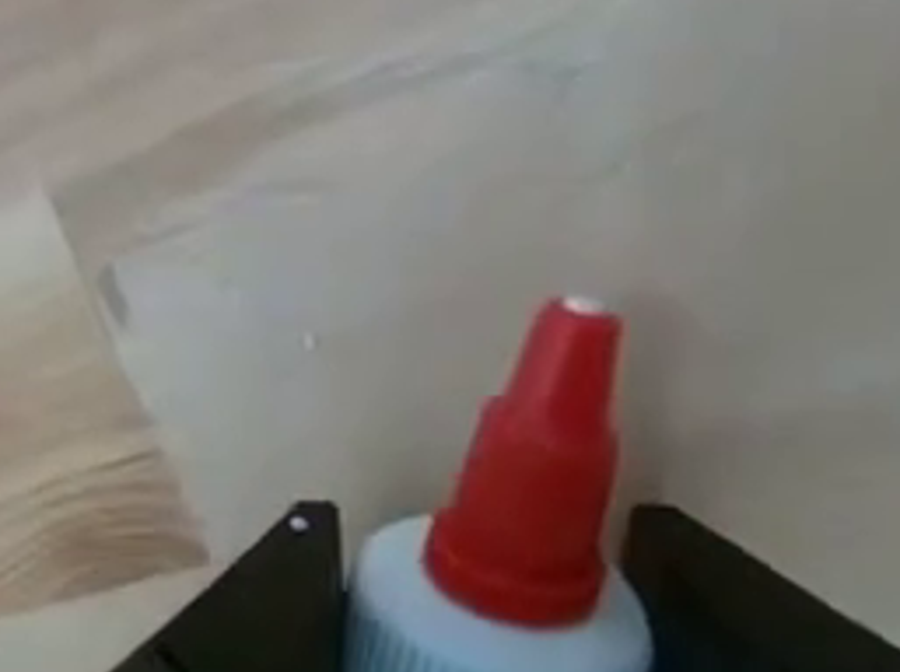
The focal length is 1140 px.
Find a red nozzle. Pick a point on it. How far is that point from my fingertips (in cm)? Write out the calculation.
Where the fingertips would meet: pixel (492, 551), depth ≈ 10.9 cm
Red nozzle: pixel (544, 463), depth ≈ 9.1 cm
Ahead = object depth − fingertip depth = 9.1 − 10.9 = -1.8 cm
Right of the fingertips ≈ 0.2 cm
Down from the fingertips ≈ -1.0 cm
Total distance = √(ahead² + right² + down²) = √((-1.8)² + 0.2² + (-1.0)²) = 2.1 cm
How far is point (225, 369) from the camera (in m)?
0.120
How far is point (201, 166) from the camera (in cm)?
11.3
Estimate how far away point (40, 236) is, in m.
0.120
